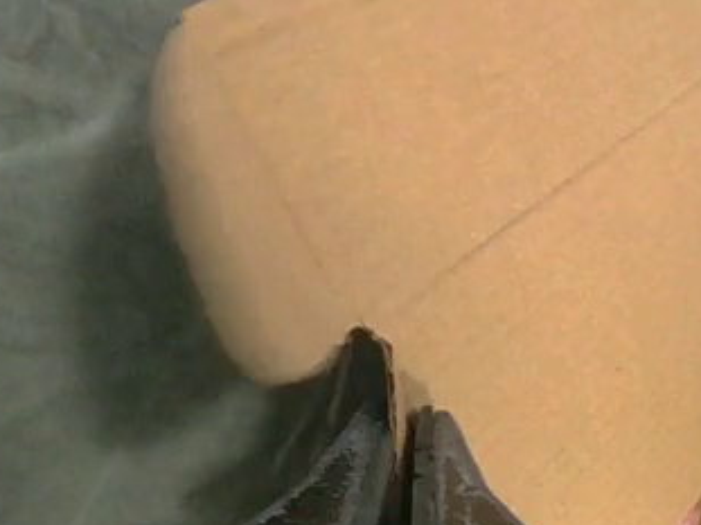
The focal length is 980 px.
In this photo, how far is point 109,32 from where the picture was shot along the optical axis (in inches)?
5.85

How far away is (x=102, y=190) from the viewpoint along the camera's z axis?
15.1 centimetres

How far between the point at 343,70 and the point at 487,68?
1.38 inches

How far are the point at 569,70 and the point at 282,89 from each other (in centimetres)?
7.3

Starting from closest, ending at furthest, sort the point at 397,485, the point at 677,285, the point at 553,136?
1. the point at 397,485
2. the point at 553,136
3. the point at 677,285

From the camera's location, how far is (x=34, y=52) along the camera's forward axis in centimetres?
14.1

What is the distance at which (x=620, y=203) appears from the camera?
0.20 m

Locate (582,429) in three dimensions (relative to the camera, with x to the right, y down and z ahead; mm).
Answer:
(47, 33, 189)

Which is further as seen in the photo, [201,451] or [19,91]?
[201,451]

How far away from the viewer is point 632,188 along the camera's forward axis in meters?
0.20

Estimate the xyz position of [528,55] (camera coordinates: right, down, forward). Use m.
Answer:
(0.034, -0.039, 0.185)

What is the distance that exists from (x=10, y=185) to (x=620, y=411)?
0.13m

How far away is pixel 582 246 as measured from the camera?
0.19 meters

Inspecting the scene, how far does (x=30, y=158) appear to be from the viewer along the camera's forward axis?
142 mm

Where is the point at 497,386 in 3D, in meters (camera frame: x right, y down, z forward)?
(0.027, 0.022, 0.172)

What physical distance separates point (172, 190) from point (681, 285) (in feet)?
0.42

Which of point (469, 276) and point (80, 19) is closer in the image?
point (80, 19)

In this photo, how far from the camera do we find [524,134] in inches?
7.21

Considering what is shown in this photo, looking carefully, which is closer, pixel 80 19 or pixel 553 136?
pixel 80 19

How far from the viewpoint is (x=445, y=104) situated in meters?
0.17

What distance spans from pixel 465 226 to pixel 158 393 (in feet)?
0.19

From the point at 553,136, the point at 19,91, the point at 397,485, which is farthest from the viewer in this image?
the point at 553,136
